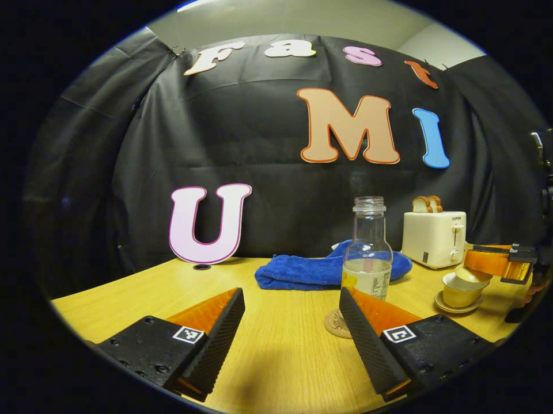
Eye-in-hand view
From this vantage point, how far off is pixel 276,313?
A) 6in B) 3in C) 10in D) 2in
C
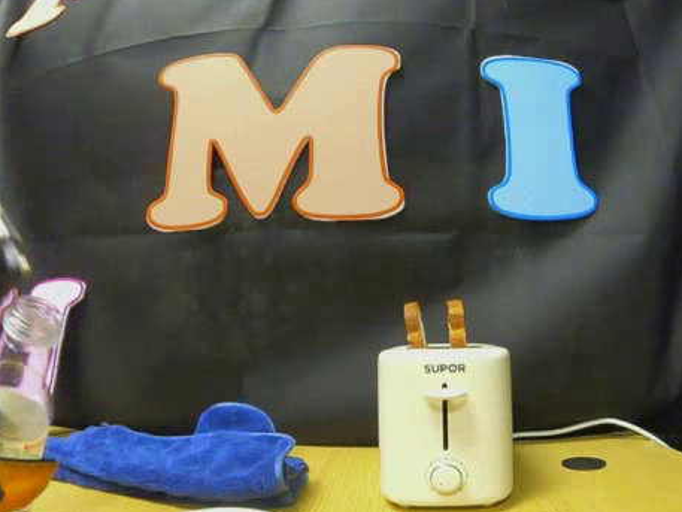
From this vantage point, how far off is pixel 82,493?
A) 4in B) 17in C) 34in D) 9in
B
